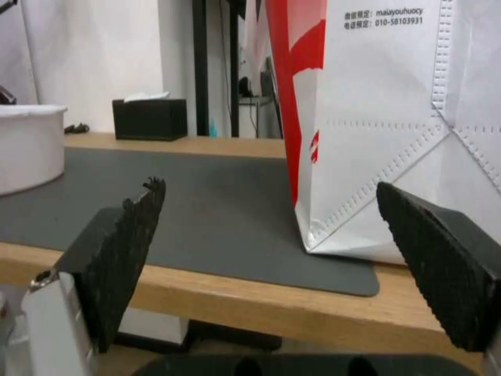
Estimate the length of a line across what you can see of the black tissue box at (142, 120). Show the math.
True size ≈ 22.4 cm
Endpoints: (114, 120), (186, 120)
Size in pixels = 186 - 114 = 72 px
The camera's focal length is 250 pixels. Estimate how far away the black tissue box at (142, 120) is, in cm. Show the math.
Depth = focal length · true size / size in pixels = 250 · 22.4 / 72 = 77.8 cm
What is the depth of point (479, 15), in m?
0.19
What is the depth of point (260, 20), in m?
0.33
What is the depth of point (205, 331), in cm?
121.6
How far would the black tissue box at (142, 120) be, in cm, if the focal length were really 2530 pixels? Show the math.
Depth = focal length · true size / size in pixels = 2530 · 22.4 / 72 = 787.1 cm
